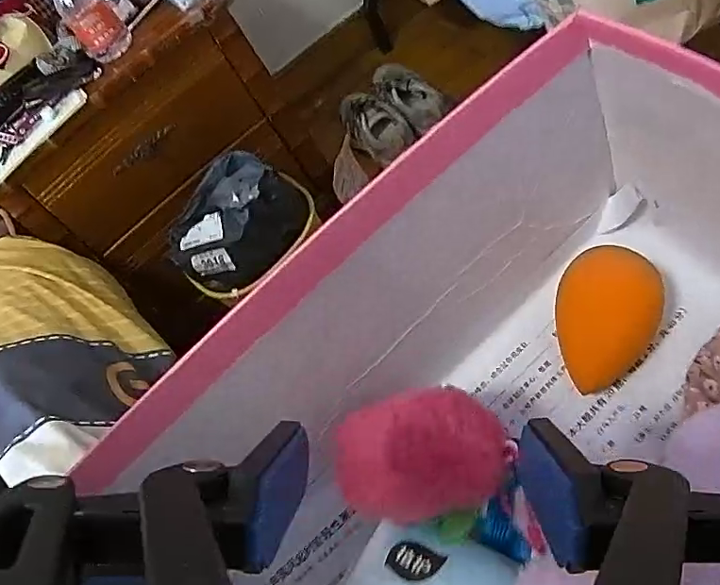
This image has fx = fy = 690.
Tell me how far it is between the surface at (348,153) and the surface at (184,180). Measure in mm. Format: JSON
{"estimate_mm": 282}
Checking: how far is the surface at (348,153) from my camera right now, in mm? Format: JSON
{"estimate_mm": 1160}
What distance is the surface at (556,150) from the camera at, in mm? Format: JSON
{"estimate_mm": 236}
From this vantage point, how far off is the surface at (274,53), in mm? Format: JSON
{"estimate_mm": 1414}
how far between the surface at (185,115) and the surface at (274,53)
Measure in mm. Format: JSON
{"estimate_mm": 506}
what depth is the surface at (185,115) at
Measure in mm. Format: JSON
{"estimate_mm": 977}
